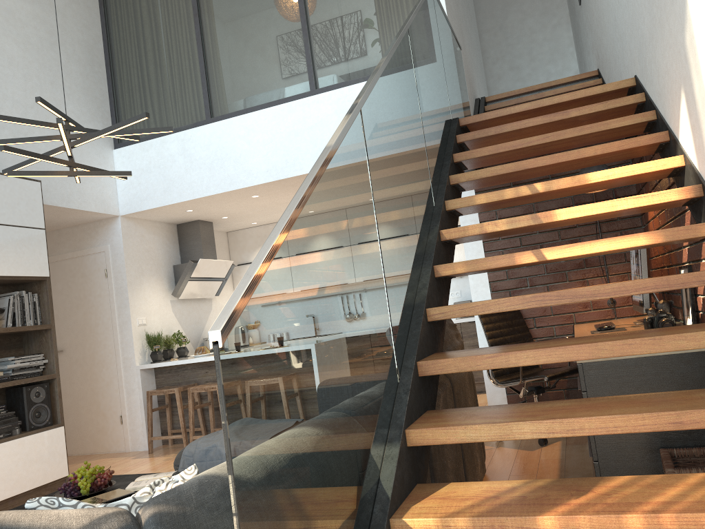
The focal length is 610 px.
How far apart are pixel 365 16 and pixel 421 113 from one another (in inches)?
111

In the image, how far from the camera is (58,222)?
622cm

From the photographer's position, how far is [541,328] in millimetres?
4879

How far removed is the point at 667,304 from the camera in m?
3.33

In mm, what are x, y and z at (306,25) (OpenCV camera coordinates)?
(-426, -2219, 5680)

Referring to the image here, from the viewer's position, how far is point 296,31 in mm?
5745

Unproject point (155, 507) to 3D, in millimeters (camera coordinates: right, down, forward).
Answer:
(-356, 440, 1103)

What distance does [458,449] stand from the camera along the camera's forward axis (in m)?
3.03

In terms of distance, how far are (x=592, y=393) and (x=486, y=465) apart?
1.39 meters

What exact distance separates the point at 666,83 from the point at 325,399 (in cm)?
244

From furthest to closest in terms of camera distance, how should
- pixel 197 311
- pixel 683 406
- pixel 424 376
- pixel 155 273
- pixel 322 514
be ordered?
pixel 197 311, pixel 155 273, pixel 424 376, pixel 683 406, pixel 322 514

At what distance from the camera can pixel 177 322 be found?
6.95 meters

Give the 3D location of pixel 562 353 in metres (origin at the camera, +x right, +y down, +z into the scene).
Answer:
(0.66, 0.28, 1.93)

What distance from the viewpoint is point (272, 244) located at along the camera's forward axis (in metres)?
1.29

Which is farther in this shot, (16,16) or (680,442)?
(16,16)

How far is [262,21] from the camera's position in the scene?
587 cm

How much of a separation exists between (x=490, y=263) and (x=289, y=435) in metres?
1.49

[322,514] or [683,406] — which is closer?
[322,514]

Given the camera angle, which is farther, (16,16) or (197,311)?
(197,311)

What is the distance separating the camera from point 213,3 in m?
6.06

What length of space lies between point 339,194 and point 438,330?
95 cm

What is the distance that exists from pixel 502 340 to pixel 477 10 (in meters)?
6.44

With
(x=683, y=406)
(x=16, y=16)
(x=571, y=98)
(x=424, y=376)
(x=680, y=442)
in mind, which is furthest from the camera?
(x=16, y=16)
